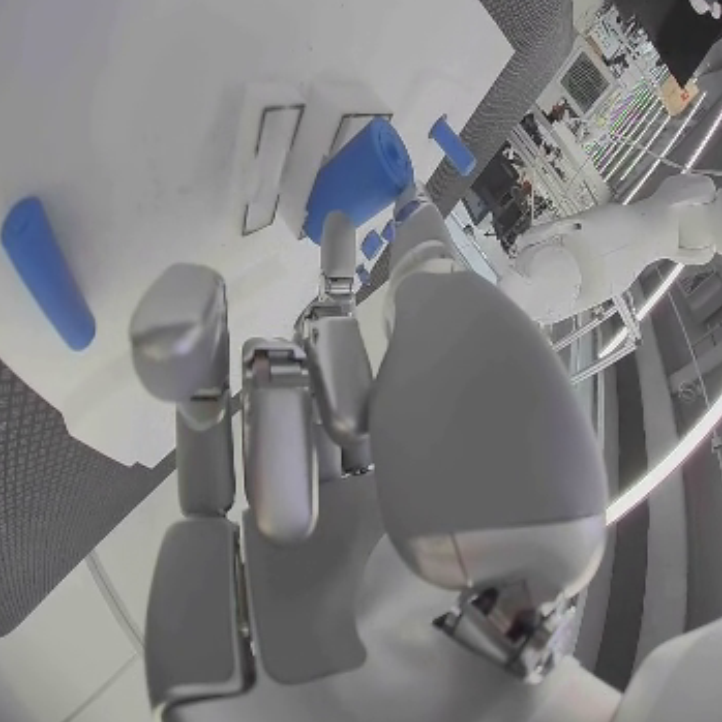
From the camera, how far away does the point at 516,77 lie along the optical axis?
24.4cm

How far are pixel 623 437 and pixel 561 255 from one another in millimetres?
2635

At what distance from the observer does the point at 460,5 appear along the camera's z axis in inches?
3.75

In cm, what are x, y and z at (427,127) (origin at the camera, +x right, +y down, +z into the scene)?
(5.2, -15.1, 18.7)

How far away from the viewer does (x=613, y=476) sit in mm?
1716

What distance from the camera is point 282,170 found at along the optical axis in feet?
0.349

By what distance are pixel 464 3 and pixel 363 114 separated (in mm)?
95

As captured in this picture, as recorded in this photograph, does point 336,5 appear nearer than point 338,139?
Yes

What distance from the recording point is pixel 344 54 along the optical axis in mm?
86

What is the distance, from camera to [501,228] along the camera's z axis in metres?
1.697

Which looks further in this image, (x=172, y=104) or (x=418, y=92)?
(x=418, y=92)

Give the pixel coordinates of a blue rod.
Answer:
(48, 272)

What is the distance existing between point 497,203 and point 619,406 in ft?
6.488

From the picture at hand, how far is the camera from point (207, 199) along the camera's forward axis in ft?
0.322

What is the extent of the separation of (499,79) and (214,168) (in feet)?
1.041

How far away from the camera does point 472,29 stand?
0.119m

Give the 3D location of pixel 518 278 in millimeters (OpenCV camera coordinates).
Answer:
(193, -77, 300)

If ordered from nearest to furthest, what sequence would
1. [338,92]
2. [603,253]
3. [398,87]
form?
1. [338,92]
2. [398,87]
3. [603,253]
